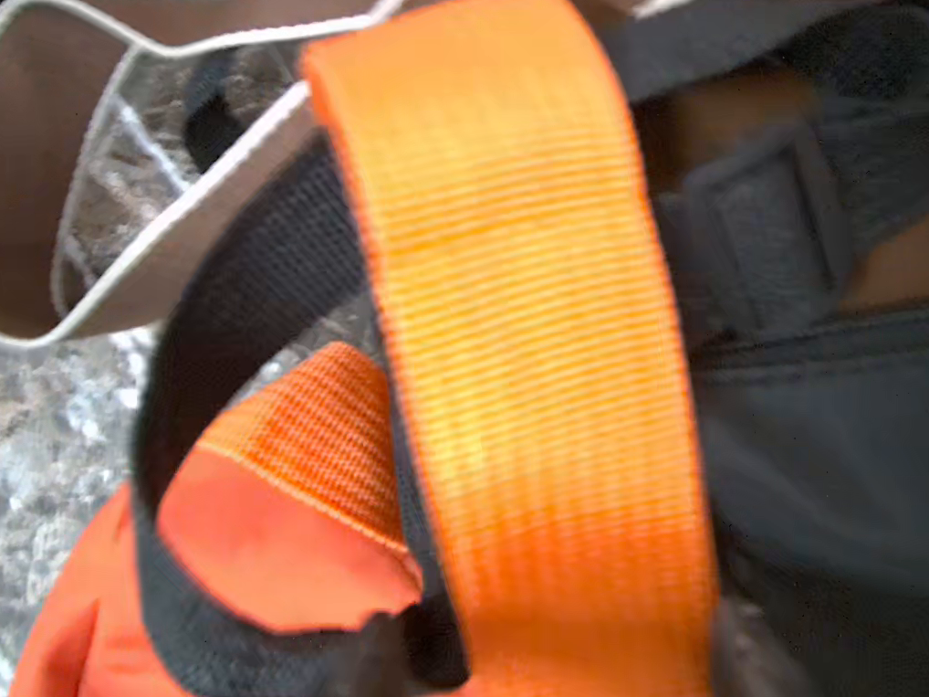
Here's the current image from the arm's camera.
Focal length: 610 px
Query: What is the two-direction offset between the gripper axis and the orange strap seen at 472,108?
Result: 1.1 cm to the left / 7.3 cm up
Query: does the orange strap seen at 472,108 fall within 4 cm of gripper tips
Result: No
